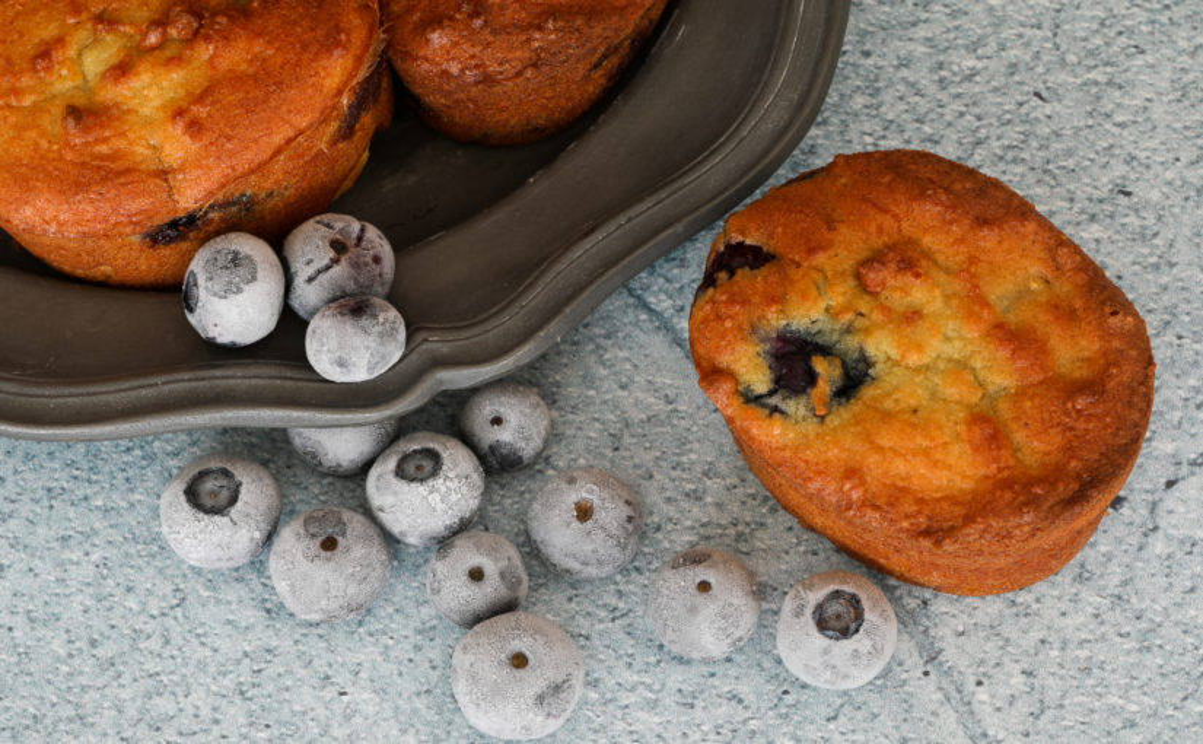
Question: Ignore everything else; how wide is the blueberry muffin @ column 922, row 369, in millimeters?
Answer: 61

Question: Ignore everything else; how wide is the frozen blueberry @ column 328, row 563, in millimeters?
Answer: 16

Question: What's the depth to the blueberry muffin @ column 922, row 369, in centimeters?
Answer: 25.4

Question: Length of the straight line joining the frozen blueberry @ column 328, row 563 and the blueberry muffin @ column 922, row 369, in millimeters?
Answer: 84

